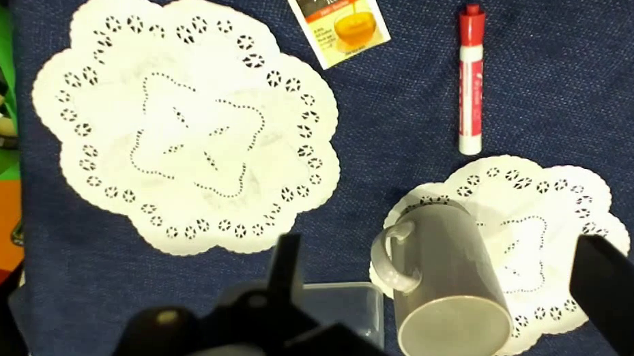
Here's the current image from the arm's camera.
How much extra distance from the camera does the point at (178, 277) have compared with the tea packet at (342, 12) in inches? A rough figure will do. My estimate is 6 inches.
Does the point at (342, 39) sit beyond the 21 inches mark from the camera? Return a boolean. False
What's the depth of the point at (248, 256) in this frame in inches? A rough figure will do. The depth is 20 inches.
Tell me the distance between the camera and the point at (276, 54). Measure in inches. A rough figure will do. Close to 15 inches.
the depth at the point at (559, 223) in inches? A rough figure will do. Depth: 18 inches.
